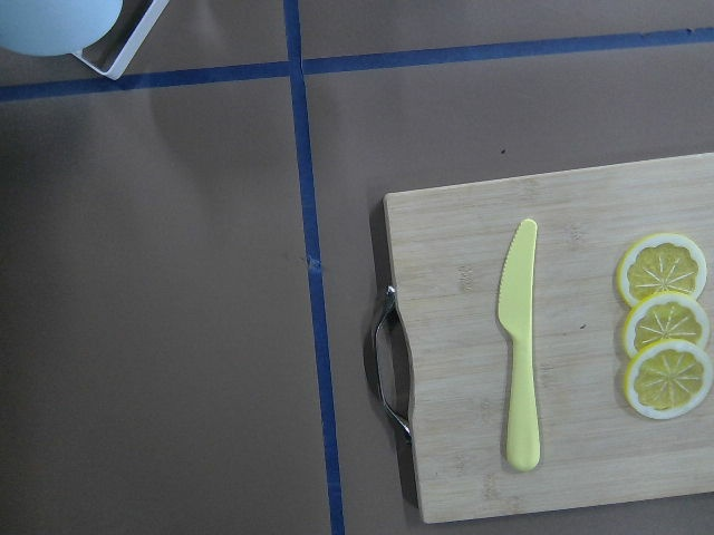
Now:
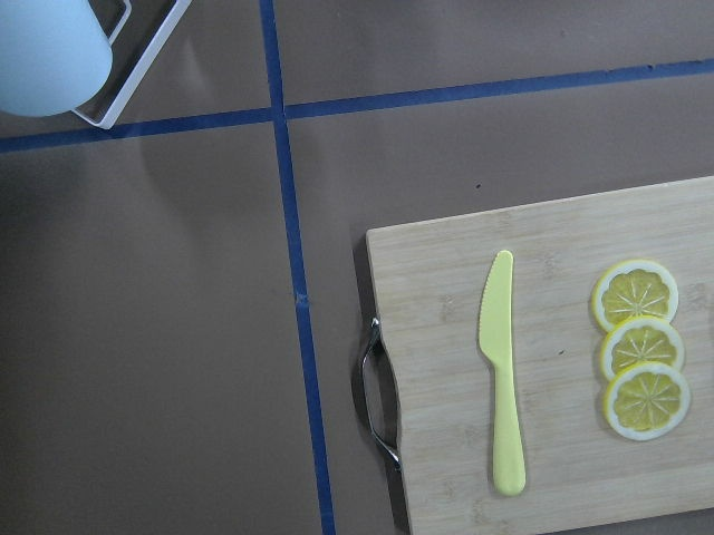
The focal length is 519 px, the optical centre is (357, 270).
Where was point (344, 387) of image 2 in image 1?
[356, 356]
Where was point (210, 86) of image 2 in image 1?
[224, 36]
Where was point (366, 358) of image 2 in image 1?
[380, 327]
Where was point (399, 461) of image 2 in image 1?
[411, 433]
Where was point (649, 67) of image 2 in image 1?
[688, 31]
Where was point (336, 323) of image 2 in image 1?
[350, 291]
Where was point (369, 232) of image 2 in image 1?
[387, 196]
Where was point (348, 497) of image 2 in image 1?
[357, 469]
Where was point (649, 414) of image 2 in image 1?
[670, 392]
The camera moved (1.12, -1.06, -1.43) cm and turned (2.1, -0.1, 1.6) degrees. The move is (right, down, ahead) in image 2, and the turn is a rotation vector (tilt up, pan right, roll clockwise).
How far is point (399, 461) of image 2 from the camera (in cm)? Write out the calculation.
Same point in image 1: (411, 433)
Lens distortion: small
Corrected for the turn = (411, 433) rotated by (-2.1, 0.1, -1.6) degrees = (417, 453)
Shift in x = 417 − 399 = 18 px
Pixels from centre = 417 − 357 = 60 px
Depth = (focal length × move right − pixels from centre × move ahead) / shift = (519 × 1.12 − 60 × (-1.43)) / 18 = (581.28 − (-85.8)) / 18 = 667.08 / 18 = 37.1 cm
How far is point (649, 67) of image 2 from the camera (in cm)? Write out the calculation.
Same point in image 1: (688, 31)
Lens distortion: small
Corrected for the turn = (688, 31) rotated by (-2.1, 0.1, -1.6) degrees = (677, 44)
Shift in x = 677 − 649 = 28 px
Pixels from centre = 677 − 357 = 320 px
Depth = (focal length × move right − pixels from centre × move ahead) / shift = (519 × 1.12 − 320 × (-1.43)) / 28 = (581.28 − (-457.6)) / 28 = 1038.88 / 28 = 37.1 cm
